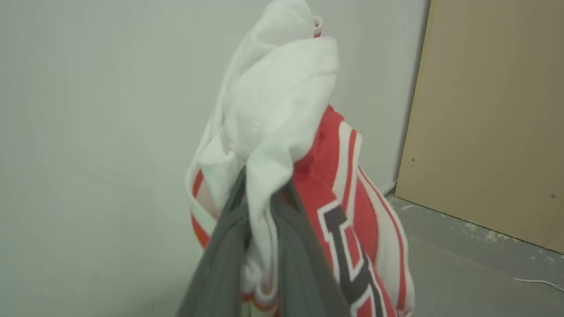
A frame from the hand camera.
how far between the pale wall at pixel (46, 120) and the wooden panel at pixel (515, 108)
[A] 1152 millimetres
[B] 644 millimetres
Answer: A
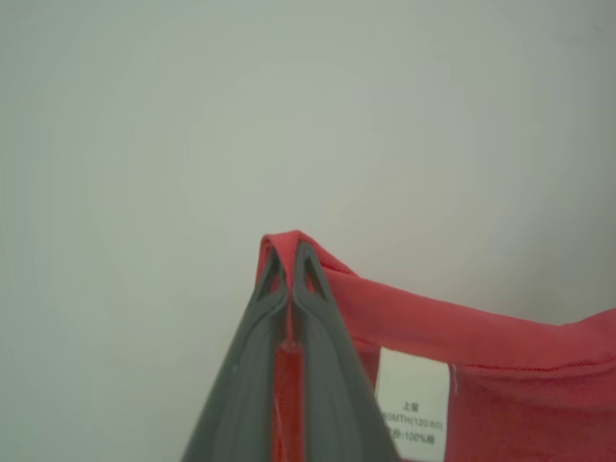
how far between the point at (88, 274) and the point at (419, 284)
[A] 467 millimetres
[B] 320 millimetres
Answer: B
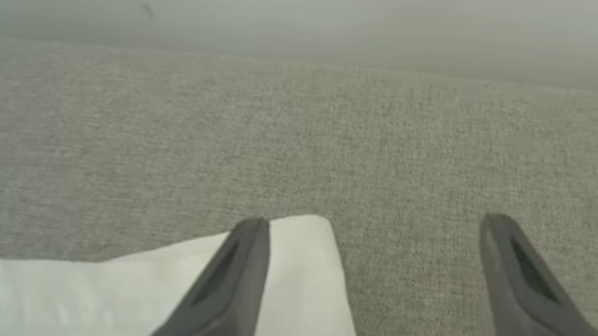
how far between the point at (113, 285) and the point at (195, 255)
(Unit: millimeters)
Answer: 22 millimetres
